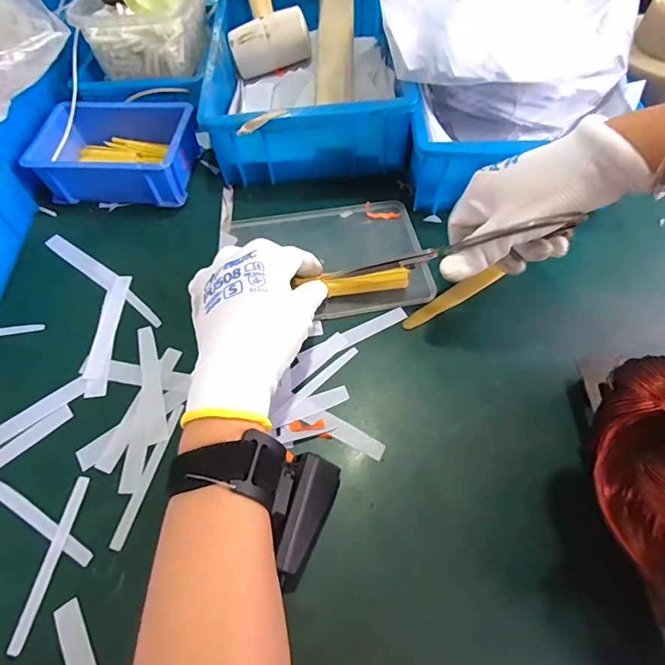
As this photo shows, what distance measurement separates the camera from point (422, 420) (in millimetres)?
341

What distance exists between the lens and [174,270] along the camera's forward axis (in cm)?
39.8

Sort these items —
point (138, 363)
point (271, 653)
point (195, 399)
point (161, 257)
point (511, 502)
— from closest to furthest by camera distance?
1. point (271, 653)
2. point (195, 399)
3. point (511, 502)
4. point (138, 363)
5. point (161, 257)

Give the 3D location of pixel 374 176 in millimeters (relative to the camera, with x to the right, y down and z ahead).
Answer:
(43, -161, 452)

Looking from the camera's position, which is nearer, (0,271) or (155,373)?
(155,373)

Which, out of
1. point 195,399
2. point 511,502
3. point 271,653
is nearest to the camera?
point 271,653

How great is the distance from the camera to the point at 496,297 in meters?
0.39

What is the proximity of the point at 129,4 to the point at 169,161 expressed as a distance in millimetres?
197

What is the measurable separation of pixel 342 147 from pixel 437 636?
390 millimetres

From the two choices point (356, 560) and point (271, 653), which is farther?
point (356, 560)

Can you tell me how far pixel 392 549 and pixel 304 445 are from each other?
8.8cm

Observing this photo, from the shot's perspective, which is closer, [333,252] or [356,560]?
[356,560]

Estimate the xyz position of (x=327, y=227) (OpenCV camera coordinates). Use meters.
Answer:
(-0.005, -0.104, 0.431)

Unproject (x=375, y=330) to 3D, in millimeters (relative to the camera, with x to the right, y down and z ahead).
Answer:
(36, -3, 374)

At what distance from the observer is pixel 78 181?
0.41m

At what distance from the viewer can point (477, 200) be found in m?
0.32

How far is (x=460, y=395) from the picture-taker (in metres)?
0.35

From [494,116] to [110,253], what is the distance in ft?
1.24

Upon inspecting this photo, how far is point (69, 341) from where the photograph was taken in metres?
0.36

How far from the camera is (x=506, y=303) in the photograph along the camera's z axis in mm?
387

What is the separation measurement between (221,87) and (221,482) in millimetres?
399

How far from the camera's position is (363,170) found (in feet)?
1.46

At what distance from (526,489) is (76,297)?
38.6 centimetres
